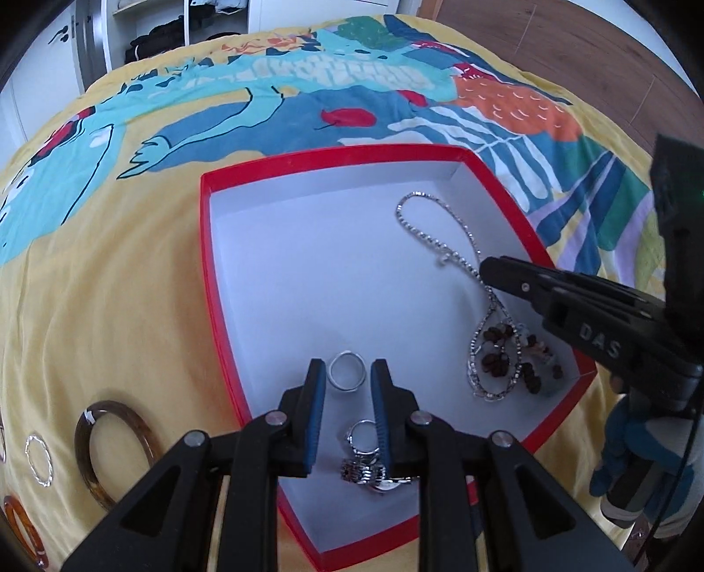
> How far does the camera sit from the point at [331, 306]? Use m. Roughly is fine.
Roughly 0.15 m from the viewpoint.
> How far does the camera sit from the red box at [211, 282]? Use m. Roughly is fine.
Roughly 0.11 m from the viewpoint.
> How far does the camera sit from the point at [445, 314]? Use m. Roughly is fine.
Roughly 0.16 m from the viewpoint.
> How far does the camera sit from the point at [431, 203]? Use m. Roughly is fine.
Roughly 0.20 m from the viewpoint.
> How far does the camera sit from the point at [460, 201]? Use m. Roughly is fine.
Roughly 0.20 m from the viewpoint.
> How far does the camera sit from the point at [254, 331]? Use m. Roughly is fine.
Roughly 0.14 m from the viewpoint.
